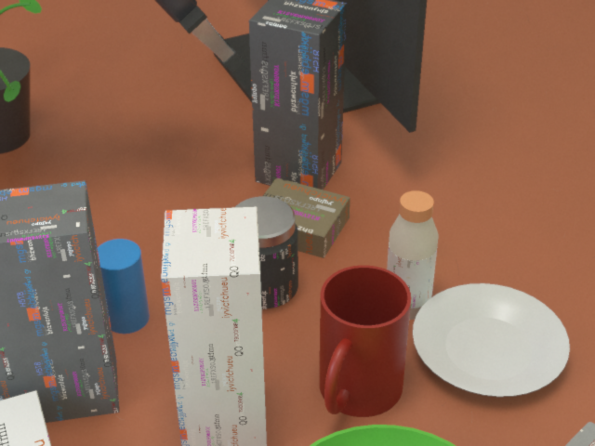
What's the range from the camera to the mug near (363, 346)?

82.7 cm

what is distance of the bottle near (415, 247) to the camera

91.8 cm

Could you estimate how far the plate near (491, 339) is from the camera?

94.9 cm

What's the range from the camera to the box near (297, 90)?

104.1 cm

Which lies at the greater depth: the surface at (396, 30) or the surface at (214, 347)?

the surface at (396, 30)

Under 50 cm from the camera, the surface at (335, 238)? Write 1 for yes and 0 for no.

0

